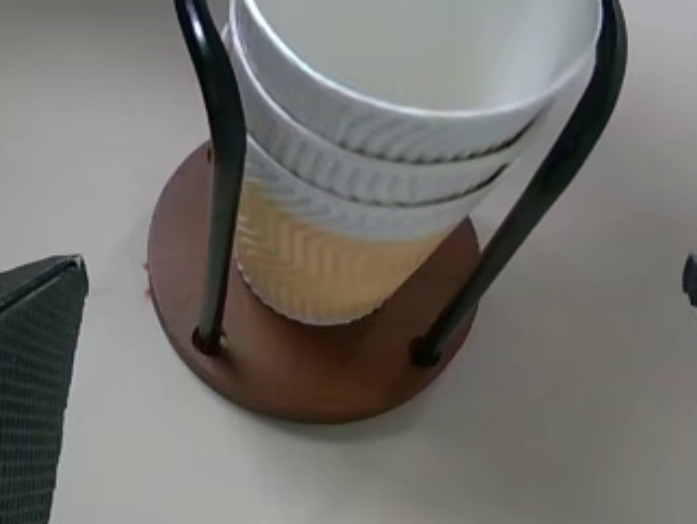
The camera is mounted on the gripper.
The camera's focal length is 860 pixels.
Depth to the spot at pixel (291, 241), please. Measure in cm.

I'd say 19.9 cm.

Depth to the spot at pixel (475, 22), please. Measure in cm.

It's about 18.3 cm away.

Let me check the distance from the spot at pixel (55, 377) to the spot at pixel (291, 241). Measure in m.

My estimate is 0.111 m.

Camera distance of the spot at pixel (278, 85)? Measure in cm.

15.3 cm, roughly.

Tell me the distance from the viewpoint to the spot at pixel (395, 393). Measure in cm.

Roughly 25.2 cm.

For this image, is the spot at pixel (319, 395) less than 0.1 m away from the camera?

No

